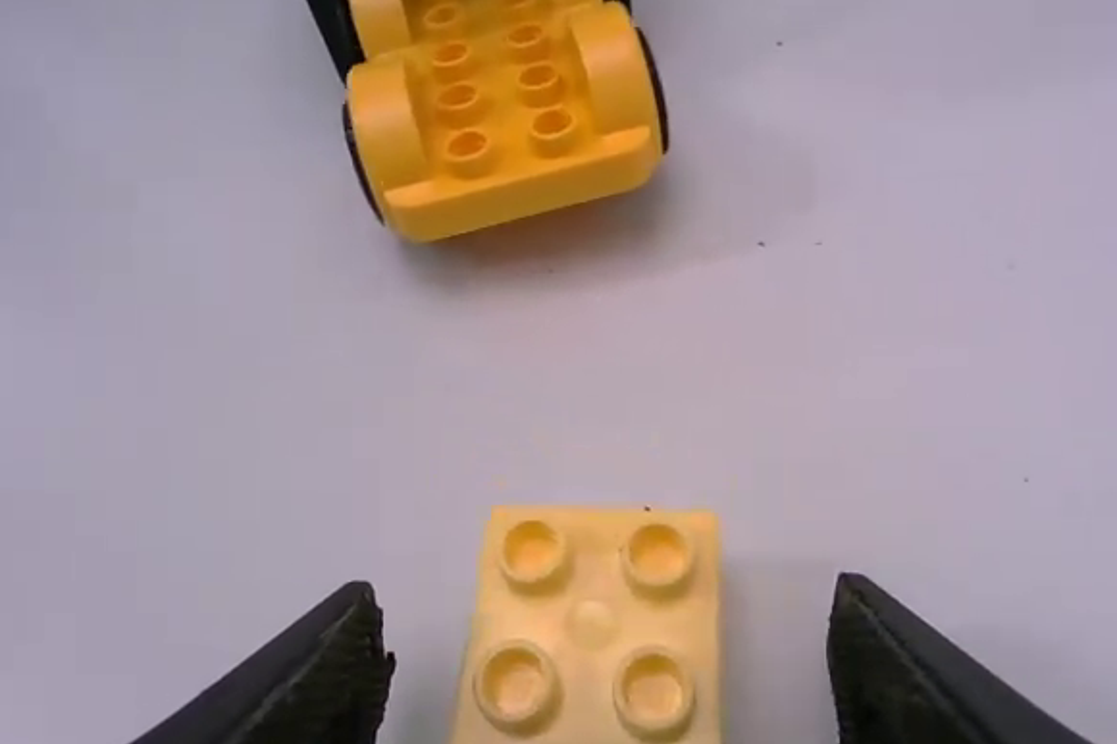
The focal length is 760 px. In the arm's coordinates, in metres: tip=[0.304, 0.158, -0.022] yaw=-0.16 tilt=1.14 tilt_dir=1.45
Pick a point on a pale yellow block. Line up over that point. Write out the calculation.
Pale yellow block: at (588, 627)
Spot straight below the gripper: (606, 621)
Gap right in the picture ≈ -0.003 m
Gap up in the picture ≈ -0.001 m
Picture right, in the arm's axes = (cos(yaw), sin(yaw)) = (cos(-0.16), sin(-0.16)) = (0.987, -0.159)
Picture up, in the arm's axes = (-sin(yaw), cos(yaw)) = (0.159, 0.987)
Move = gap right × picture right + gap up × picture up = -0.003 × (0.987, -0.159) + (-0.001) × (0.159, 0.987) = (-0.003, -0.001) m
New position = tip + move = (0.304, 0.158) + (-0.003, -0.001) = (0.301, 0.157) m
Length of the move = √((-0.003)² + (-0.001)²) = 0.003 m
Lined up already (within 0.02 m)? 0.003 < 0.02, so yes
